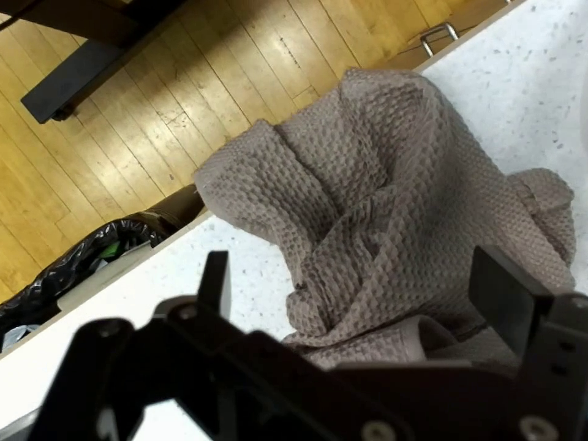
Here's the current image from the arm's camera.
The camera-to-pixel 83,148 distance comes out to 42.6 inches.
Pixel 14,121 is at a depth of 42.3 inches.
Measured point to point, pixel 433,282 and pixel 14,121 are 46.2 inches apart.
